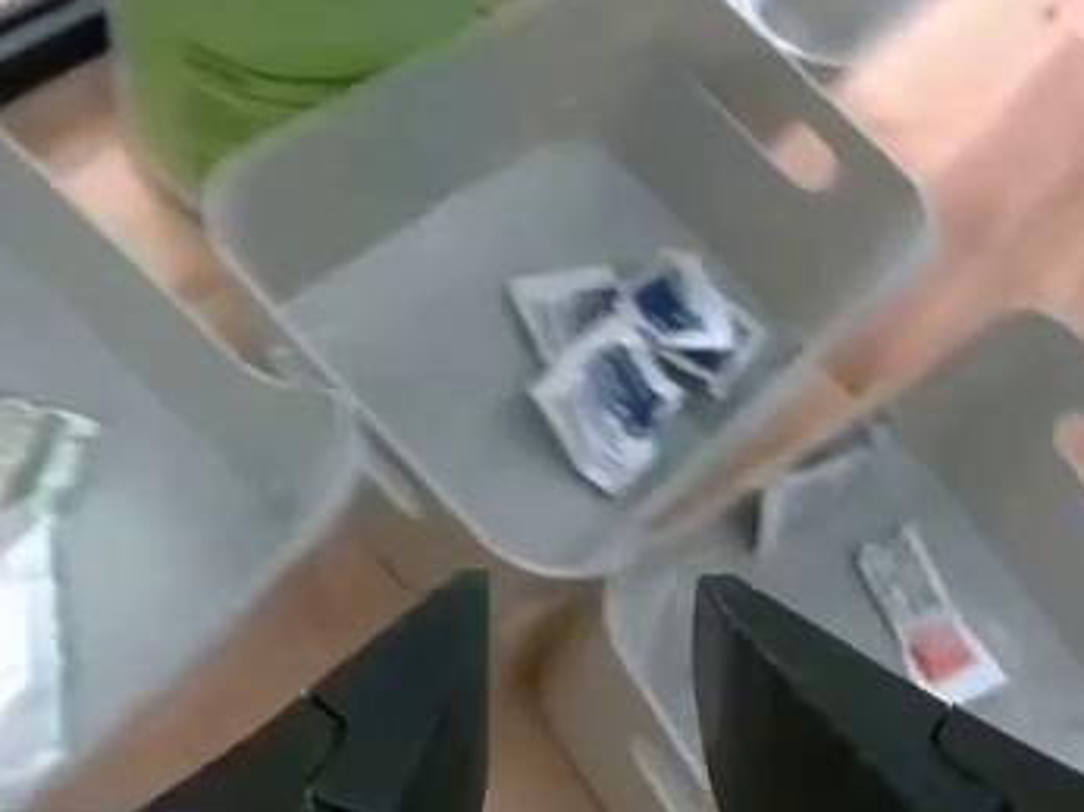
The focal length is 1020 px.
<question>Grasp planning: width of the small white packet located at x=609, y=399? A rough figure will do.</question>
<answer>approximately 5 centimeters</answer>
